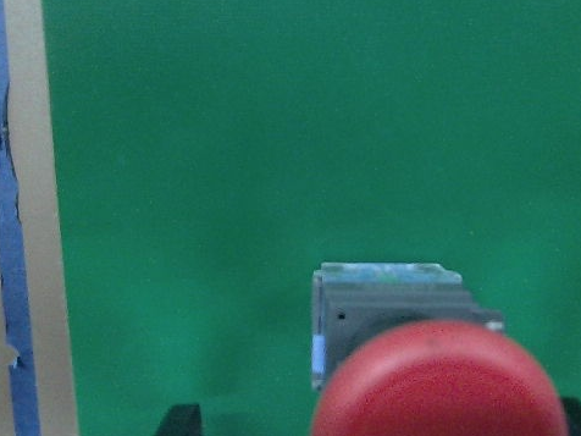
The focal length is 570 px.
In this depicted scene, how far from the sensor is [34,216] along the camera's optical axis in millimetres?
224

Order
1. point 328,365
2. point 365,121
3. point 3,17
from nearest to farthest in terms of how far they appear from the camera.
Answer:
point 328,365 → point 365,121 → point 3,17

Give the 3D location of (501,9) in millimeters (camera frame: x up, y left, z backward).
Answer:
(54, -54, -142)

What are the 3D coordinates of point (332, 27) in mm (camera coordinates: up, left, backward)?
(49, -11, -144)

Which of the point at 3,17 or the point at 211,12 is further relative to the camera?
the point at 3,17

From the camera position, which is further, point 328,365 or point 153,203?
point 153,203

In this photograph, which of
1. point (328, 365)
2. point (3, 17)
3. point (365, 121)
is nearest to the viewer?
point (328, 365)

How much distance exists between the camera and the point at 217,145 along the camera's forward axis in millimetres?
147

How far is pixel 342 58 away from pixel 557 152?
2.42 inches

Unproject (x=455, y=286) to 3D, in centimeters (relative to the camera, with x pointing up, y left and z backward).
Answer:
(-1.7, -4.0, -13.6)

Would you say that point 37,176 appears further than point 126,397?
Yes

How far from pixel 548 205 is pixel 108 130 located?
0.12m

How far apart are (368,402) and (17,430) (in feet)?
0.61

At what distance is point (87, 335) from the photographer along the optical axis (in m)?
0.15

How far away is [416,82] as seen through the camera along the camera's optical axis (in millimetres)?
145

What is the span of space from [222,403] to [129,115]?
0.261 ft

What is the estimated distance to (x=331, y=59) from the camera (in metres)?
0.14

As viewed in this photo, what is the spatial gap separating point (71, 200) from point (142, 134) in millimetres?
24

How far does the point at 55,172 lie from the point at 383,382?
97mm

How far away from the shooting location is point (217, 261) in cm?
15.0

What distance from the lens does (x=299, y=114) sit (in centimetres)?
14.6

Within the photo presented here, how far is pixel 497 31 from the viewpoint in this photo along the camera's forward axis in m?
0.14

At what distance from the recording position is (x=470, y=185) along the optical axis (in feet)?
0.48
